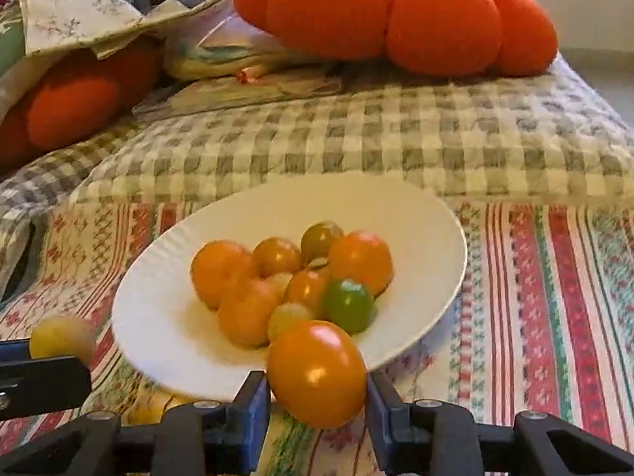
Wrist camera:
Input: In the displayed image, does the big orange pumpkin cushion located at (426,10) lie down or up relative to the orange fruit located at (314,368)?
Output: up
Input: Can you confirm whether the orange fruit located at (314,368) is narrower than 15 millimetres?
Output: nope
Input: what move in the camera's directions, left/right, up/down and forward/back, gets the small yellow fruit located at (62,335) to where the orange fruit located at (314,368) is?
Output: 93 millimetres to the right; 5 millimetres down; 20 millimetres back
